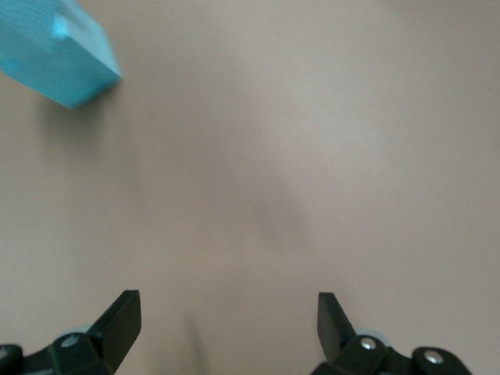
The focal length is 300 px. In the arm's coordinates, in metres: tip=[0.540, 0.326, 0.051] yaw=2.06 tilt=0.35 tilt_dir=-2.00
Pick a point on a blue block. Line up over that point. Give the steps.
Blue block: at (58, 55)
Where the gripper would land: (253, 283)
Offset right in the image ≈ -0.146 m
Offset up in the image ≈ 0.176 m
Image right, in the arm's axes = (cos(yaw), sin(yaw)) = (cos(2.06), sin(2.06)) = (-0.470, 0.883)
Image up, in the arm's axes = (-sin(yaw), cos(yaw)) = (-0.883, -0.470)
Move = offset right · image right + offset up · image up = -0.146 · (-0.470, 0.883) + 0.176 · (-0.883, -0.470) = (-0.087, -0.212) m
Goal = tip + move = (0.540, 0.326) + (-0.087, -0.212) = (0.453, 0.114) m
Distance to move = √((-0.087)² + (-0.212)²) = 0.229 m
Already lined up (within 0.02 m)? 0.229 ≥ 0.02, so no
